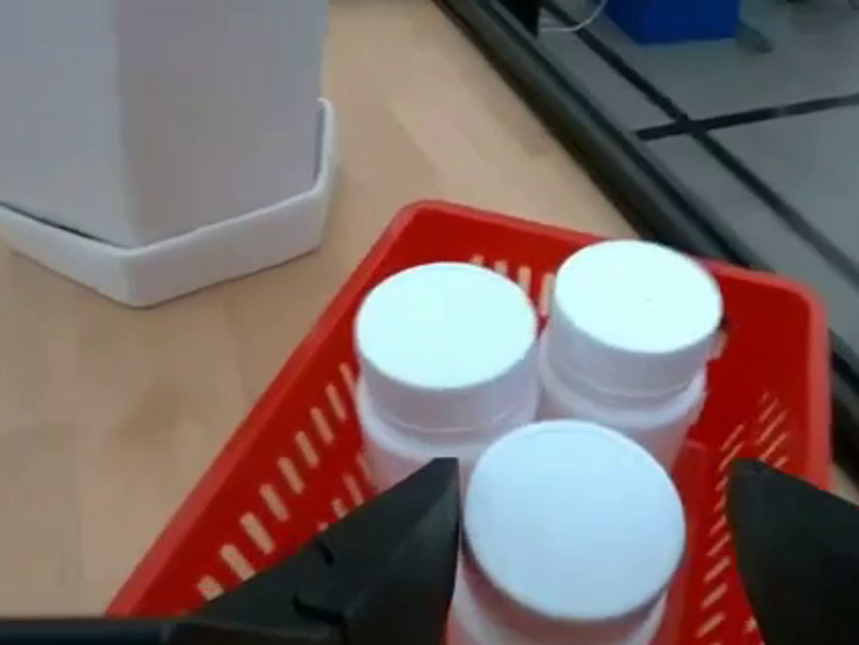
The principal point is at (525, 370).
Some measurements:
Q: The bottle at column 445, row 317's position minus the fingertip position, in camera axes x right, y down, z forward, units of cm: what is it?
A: (-2.6, -2.9, 1.9)
